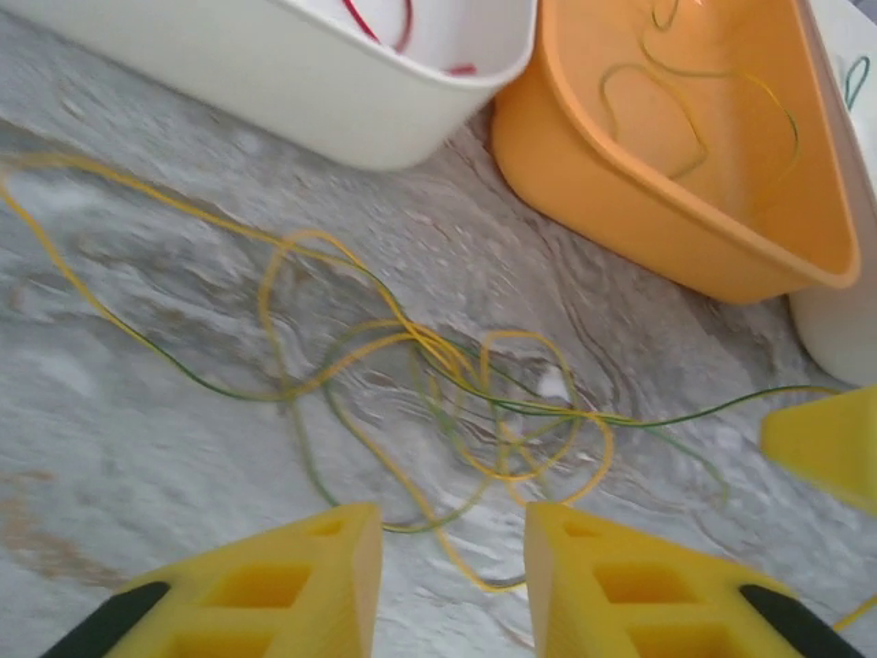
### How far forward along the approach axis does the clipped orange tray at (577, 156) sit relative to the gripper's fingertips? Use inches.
7.2 inches

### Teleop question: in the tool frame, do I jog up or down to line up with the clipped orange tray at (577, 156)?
up

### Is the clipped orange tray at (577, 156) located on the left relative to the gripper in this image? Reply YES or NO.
NO

